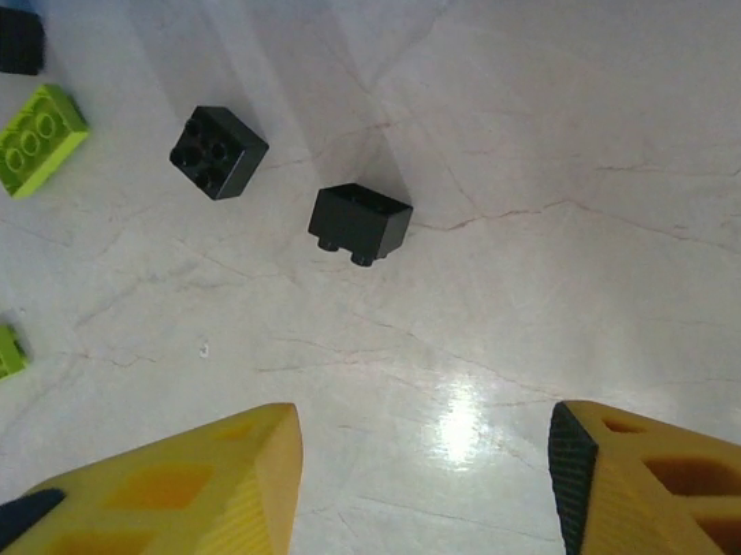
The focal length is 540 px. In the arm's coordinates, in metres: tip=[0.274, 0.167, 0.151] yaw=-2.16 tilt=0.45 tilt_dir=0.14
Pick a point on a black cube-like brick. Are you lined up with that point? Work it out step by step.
Black cube-like brick: pixel (219, 152)
Where the gripper would land: (525, 270)
Error right in the image ≈ -0.134 m
Error up in the image ≈ 0.051 m
Image right, in the arm's axes = (cos(yaw), sin(yaw)) = (cos(-2.16), sin(-2.16)) = (-0.556, -0.831)
Image up, in the arm's axes = (-sin(yaw), cos(yaw)) = (0.831, -0.556)
Move = error right × image right + error up × image up = -0.134 × (-0.556, -0.831) + 0.051 × (0.831, -0.556) = (0.117, 0.083) m
New position = tip + move = (0.274, 0.167) + (0.117, 0.083) = (0.391, 0.250) m
Length of the move = √(0.117² + 0.083²) = 0.143 m
Lined up (within 0.02 m)? 0.143 ≥ 0.02, so no
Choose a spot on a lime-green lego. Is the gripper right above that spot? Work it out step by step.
Lime-green lego: pixel (43, 137)
Where the gripper would land: (525, 270)
Error right in the image ≈ -0.256 m
Error up in the image ≈ 0.061 m
Image right, in the arm's axes = (cos(yaw), sin(yaw)) = (cos(-2.16), sin(-2.16)) = (-0.556, -0.831)
Image up, in the arm's axes = (-sin(yaw), cos(yaw)) = (0.831, -0.556)
Move = error right × image right + error up × image up = -0.256 × (-0.556, -0.831) + 0.061 × (0.831, -0.556) = (0.193, 0.179) m
New position = tip + move = (0.274, 0.167) + (0.193, 0.179) = (0.467, 0.346) m
Length of the move = √(0.193² + 0.179²) = 0.263 m
Lined up (within 0.02 m)? 0.263 ≥ 0.02, so no
